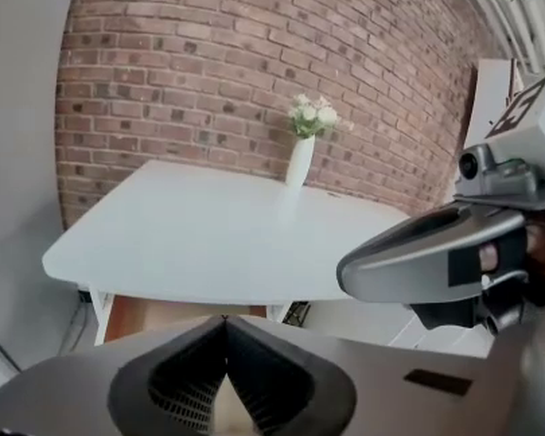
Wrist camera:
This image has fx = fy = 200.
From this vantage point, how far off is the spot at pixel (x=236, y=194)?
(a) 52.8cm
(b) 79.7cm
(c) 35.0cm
(a)
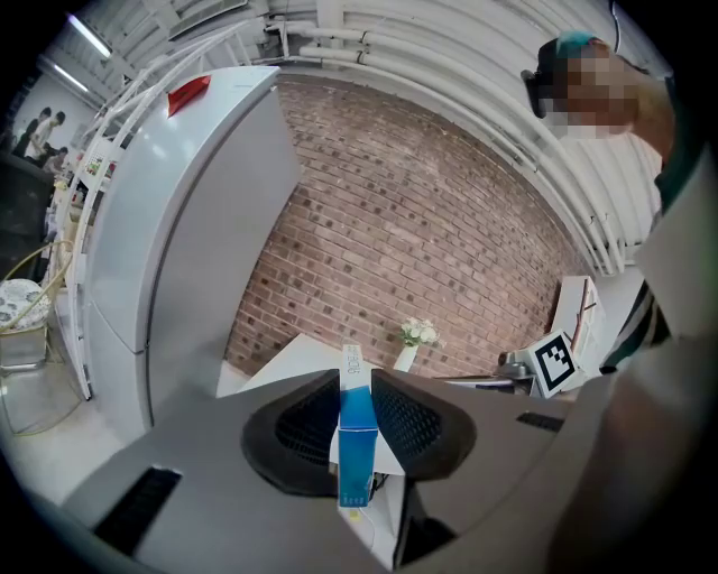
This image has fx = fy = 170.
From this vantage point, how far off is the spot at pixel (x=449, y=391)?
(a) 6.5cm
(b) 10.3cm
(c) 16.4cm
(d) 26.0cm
(a)
